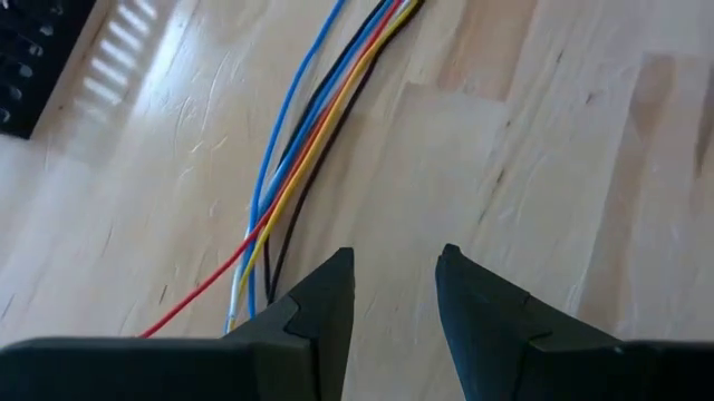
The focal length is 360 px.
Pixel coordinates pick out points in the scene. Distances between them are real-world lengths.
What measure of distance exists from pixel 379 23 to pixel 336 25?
22mm

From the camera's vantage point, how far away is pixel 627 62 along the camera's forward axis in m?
0.142

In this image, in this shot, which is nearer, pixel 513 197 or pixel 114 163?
pixel 513 197

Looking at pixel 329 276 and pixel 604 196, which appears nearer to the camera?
pixel 329 276

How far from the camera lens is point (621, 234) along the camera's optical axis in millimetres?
128

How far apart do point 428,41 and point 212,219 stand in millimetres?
130

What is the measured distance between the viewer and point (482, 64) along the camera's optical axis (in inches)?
6.16

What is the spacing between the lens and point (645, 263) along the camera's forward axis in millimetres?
124

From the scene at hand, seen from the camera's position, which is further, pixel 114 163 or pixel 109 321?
pixel 114 163

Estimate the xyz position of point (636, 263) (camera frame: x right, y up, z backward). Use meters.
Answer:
(0.097, -0.021, -0.125)

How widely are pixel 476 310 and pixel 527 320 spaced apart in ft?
0.042

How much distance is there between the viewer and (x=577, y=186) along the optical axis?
0.135 metres

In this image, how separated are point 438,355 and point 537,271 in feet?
0.156

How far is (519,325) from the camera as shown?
62 millimetres

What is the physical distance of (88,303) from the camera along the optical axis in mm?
173

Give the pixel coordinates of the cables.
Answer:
(298, 144)

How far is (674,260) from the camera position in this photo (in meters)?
0.122

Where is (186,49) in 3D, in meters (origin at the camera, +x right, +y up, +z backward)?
(-0.096, 0.086, -0.199)
